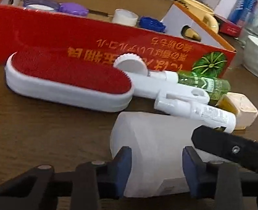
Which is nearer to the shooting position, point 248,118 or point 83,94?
point 83,94

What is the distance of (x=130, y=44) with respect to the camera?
27.8 cm

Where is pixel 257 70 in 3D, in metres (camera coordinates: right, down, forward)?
(0.293, -0.077, 0.504)

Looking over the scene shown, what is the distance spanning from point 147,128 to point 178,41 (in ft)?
0.553

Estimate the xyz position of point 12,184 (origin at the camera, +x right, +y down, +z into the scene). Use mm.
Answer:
(-47, 31, 86)

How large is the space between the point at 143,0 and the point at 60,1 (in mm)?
171

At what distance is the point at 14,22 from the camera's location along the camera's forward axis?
0.732 feet

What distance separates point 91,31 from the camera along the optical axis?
254 millimetres

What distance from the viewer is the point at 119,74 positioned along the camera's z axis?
26.1 cm

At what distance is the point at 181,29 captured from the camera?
459 mm

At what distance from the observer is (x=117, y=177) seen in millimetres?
102

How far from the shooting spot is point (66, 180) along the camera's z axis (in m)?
0.095

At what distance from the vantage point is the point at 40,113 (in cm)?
21.8

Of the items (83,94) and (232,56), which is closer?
(83,94)

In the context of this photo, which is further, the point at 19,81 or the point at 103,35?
the point at 103,35

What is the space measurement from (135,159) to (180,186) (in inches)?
1.38

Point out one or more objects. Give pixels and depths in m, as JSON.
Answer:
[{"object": "red box", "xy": [93, 43], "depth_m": 0.265}, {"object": "red-faced lint brush", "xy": [67, 79], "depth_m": 0.225}]
